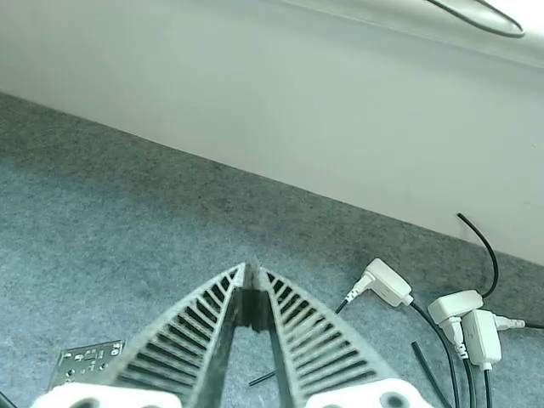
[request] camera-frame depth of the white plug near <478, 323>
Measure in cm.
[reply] 37.6 centimetres
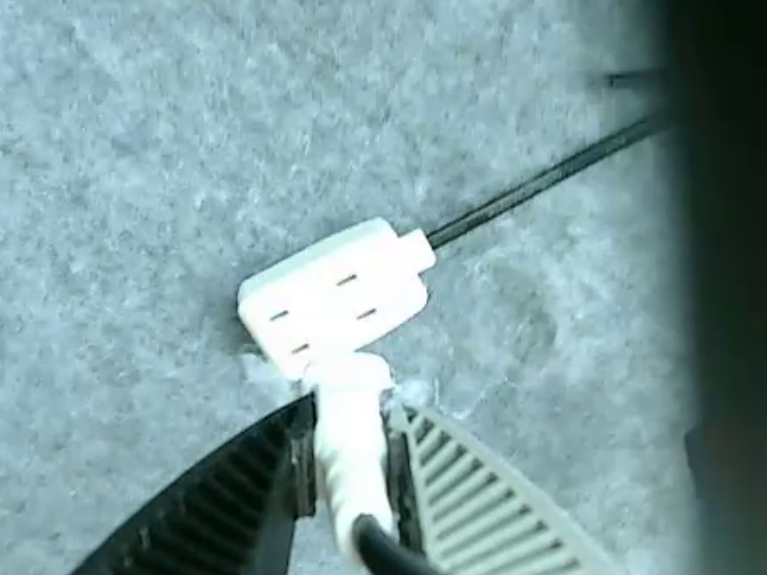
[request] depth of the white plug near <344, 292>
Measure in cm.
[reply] 21.2 centimetres
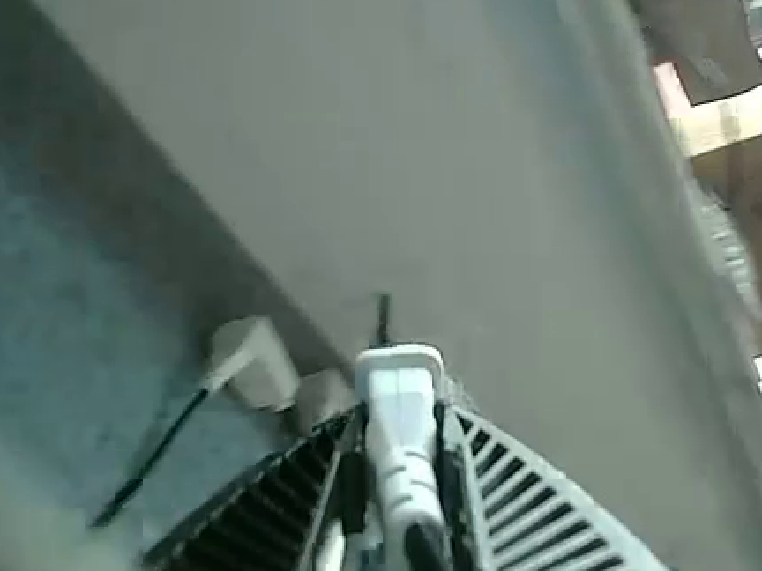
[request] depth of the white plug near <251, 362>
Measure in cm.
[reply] 42.3 centimetres
